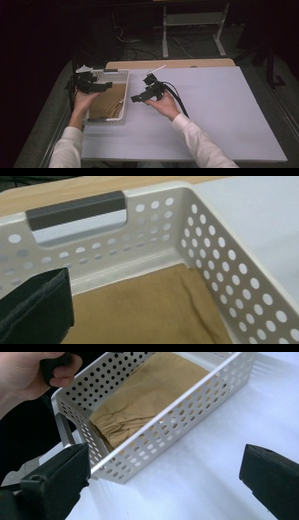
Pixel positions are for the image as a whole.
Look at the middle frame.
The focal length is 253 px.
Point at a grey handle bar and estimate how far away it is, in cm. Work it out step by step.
Position in the image: (75, 210)
Opposite edges: (28, 221), (125, 199)
Size in pixels = √((125 - 28)² + (221 - 199)²) = 99 px
True size ≈ 7.6 cm
Distance = focal length × true size / size in pixels = 253 × 7.6 / 99 = 19.4 cm
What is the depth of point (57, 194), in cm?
35.7
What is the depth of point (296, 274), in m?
0.298
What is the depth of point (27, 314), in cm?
6.2
